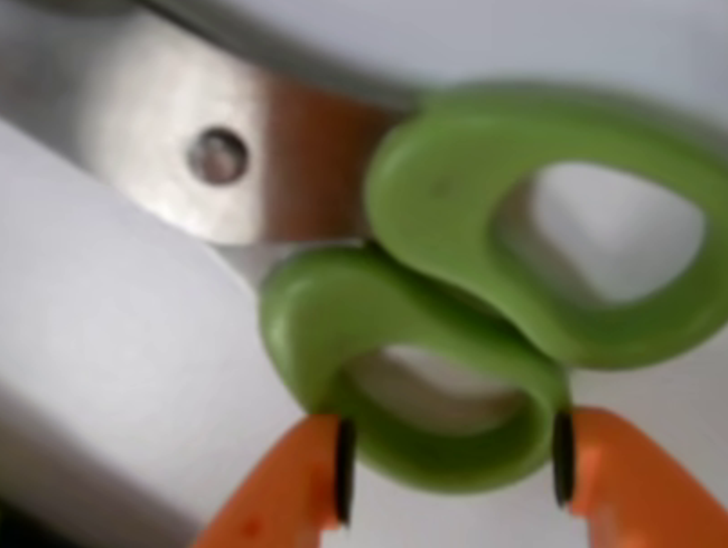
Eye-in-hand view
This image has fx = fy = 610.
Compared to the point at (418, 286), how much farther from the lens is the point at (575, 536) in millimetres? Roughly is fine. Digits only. 30
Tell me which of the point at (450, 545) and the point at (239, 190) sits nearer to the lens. point at (239, 190)
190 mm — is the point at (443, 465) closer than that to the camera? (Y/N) Y
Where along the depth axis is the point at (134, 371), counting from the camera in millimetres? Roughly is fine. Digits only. 73
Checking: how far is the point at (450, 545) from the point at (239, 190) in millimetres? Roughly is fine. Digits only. 68
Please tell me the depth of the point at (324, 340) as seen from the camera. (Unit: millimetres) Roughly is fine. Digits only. 67
